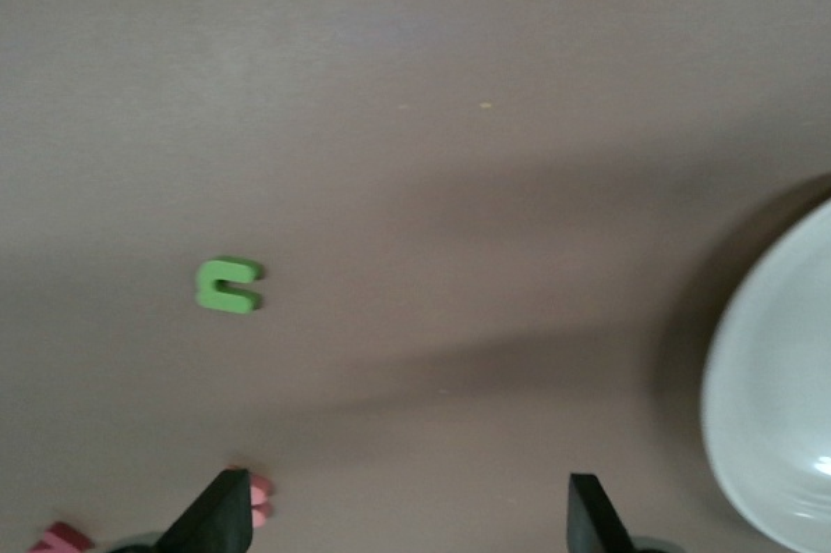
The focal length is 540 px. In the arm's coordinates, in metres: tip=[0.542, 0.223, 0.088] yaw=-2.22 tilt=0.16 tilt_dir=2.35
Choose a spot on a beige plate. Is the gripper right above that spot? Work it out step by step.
Beige plate: pixel (781, 413)
Going straight down, the gripper lands at: (429, 361)
Error right in the picture ≈ 0.167 m
Error up in the picture ≈ -0.025 m
Picture right, in the arm's axes = (cos(yaw), sin(yaw)) = (cos(-2.22), sin(-2.22)) = (-0.605, -0.797)
Picture up, in the arm's axes = (-sin(yaw), cos(yaw)) = (0.797, -0.605)
Move = error right · picture right + error up · picture up = 0.167 · (-0.605, -0.797) + (-0.025) · (0.797, -0.605) = (-0.121, -0.118) m
Target = tip + move = (0.542, 0.223) + (-0.121, -0.118) = (0.421, 0.105) m
Distance to move = √((-0.121)² + (-0.118)²) = 0.169 m
Lined up (within 0.02 m)? 0.169 ≥ 0.02, so no
